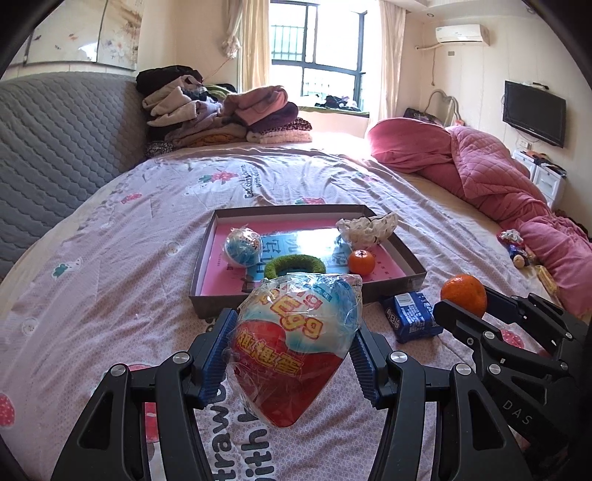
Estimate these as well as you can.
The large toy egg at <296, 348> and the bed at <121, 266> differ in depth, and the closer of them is the large toy egg.
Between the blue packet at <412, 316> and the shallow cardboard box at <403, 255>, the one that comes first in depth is the blue packet.
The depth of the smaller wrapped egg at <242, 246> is 28cm.
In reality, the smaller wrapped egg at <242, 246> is 5cm wide.
